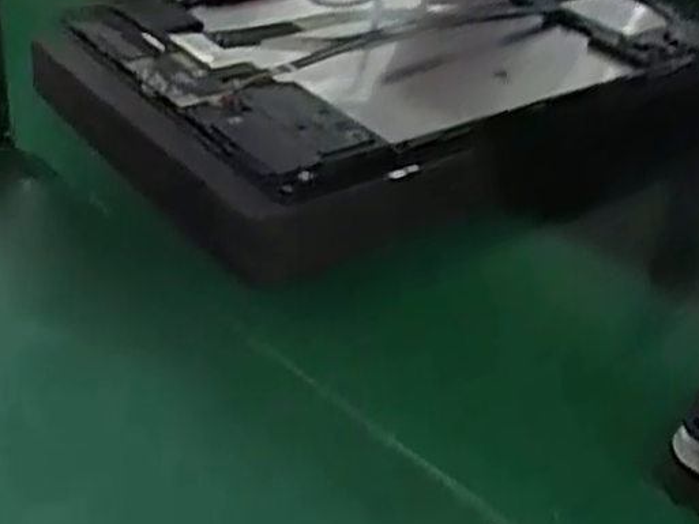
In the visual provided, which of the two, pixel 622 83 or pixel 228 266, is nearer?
pixel 228 266

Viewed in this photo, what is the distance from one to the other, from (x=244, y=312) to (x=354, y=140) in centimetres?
6.2

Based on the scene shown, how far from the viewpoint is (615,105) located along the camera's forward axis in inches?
13.90

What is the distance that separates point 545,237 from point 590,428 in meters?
0.075

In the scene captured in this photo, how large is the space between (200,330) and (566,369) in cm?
14.5

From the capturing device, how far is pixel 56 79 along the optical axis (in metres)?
0.342

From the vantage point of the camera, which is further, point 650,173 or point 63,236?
point 650,173

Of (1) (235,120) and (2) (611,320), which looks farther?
(2) (611,320)

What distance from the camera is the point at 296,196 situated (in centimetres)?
27.8

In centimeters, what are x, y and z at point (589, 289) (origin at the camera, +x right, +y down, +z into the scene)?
(8.8, 1.0, 36.4)

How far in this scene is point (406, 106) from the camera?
0.359 meters

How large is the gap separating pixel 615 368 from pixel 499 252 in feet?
0.247

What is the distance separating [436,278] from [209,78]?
0.100 metres

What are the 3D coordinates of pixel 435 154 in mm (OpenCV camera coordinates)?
(26, -33, 303)

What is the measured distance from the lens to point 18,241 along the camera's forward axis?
26.9cm

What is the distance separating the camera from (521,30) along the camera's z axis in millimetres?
404

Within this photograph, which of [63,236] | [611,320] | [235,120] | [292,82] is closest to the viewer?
[63,236]

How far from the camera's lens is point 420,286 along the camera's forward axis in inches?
12.50

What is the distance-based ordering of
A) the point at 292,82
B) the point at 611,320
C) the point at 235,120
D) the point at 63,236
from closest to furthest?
the point at 63,236
the point at 235,120
the point at 292,82
the point at 611,320

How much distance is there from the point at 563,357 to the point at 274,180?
0.142 m

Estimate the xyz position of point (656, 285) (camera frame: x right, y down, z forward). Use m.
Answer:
(0.118, 0.009, 0.382)

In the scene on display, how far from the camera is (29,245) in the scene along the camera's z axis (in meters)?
0.268

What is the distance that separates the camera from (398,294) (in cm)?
31.5
